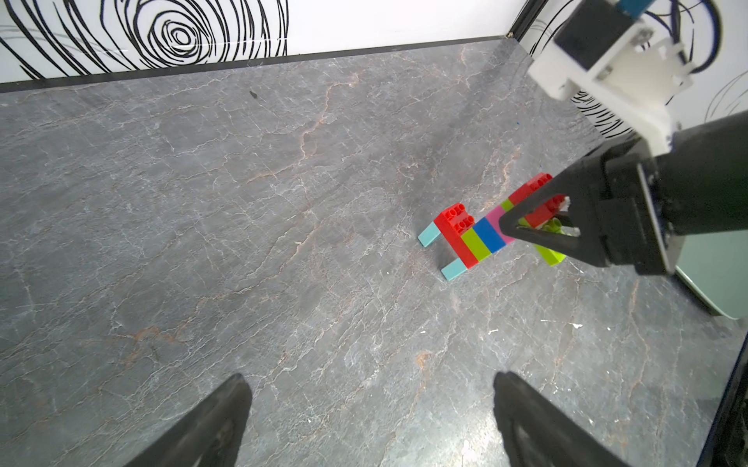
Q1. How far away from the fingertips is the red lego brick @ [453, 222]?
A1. 0.223 meters

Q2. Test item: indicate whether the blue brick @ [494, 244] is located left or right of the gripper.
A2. right

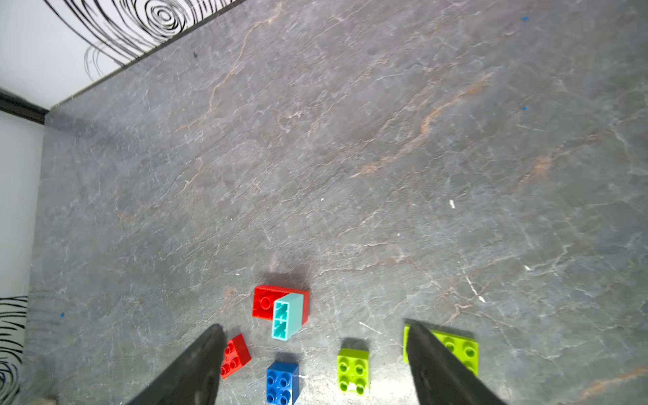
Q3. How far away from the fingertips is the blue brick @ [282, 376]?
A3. 0.205 meters

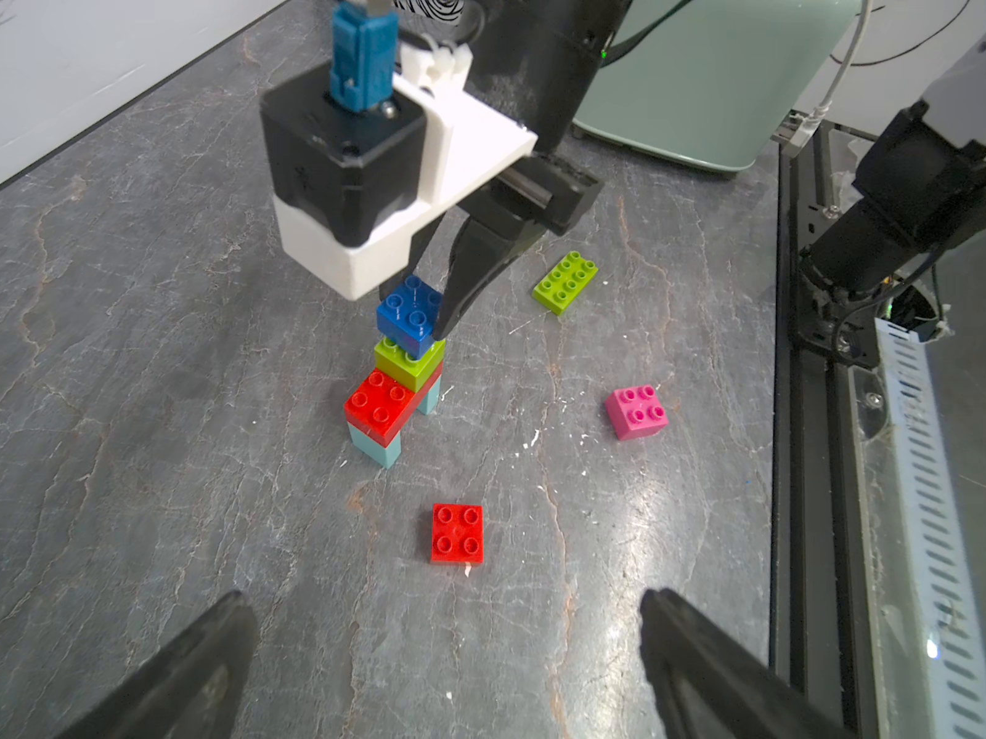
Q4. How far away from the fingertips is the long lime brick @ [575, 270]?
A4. 0.335 meters

